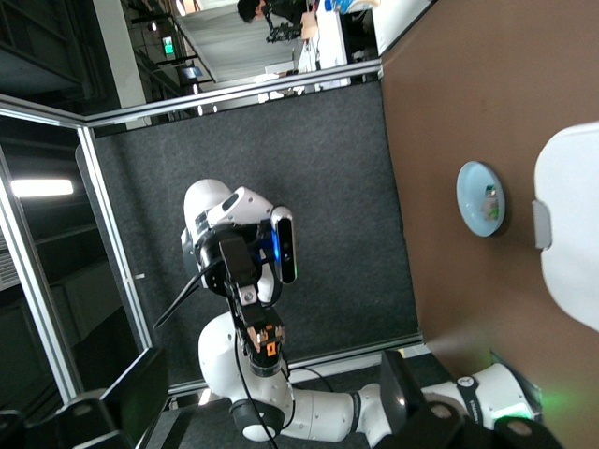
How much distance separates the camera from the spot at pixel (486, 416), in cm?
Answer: approx. 83.6 cm
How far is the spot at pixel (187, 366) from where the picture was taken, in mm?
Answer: approx. 1637 mm
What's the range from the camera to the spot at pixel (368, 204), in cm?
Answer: approx. 155.3 cm
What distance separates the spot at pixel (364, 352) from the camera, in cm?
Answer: approx. 160.1 cm
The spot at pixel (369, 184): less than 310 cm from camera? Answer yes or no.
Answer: yes
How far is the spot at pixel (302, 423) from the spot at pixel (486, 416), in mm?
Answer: approx. 430 mm
